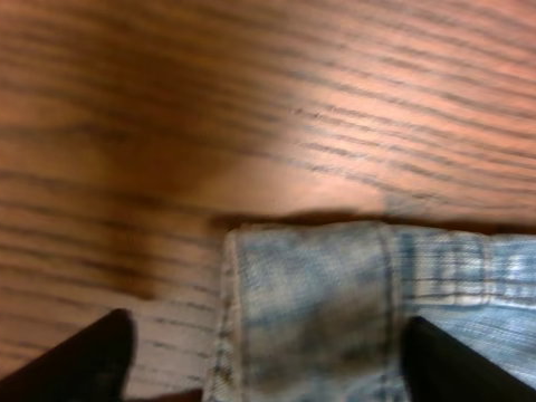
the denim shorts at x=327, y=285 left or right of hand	right
